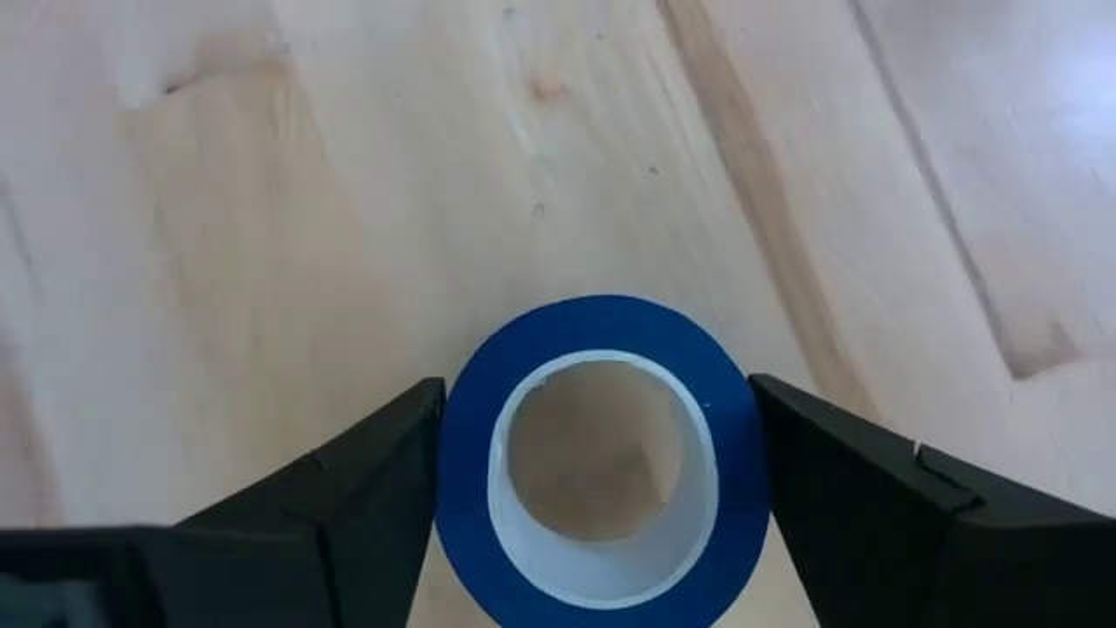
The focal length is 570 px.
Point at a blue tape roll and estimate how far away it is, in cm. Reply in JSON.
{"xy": [544, 581], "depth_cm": 9.4}
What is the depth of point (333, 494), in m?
0.064
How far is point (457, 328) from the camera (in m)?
0.138
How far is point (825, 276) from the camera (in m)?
0.136
